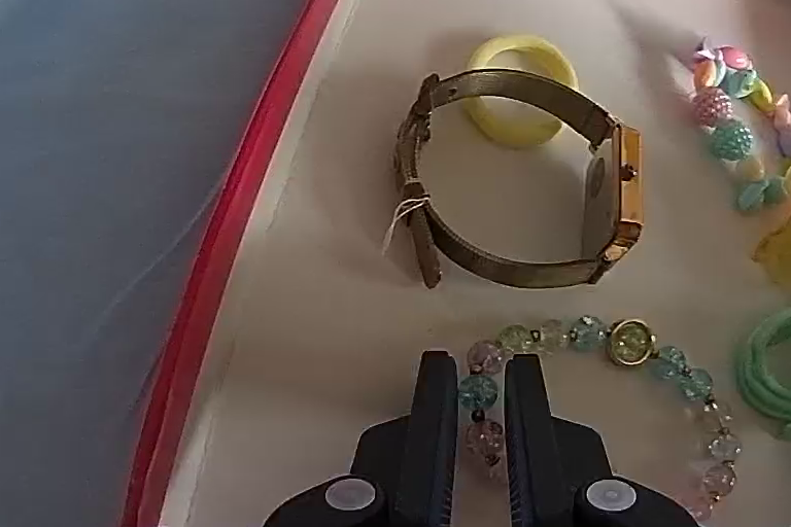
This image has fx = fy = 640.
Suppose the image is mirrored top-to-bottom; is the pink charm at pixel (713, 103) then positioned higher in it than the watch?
No.

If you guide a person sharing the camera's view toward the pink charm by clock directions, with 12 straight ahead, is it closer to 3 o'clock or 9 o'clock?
3 o'clock.

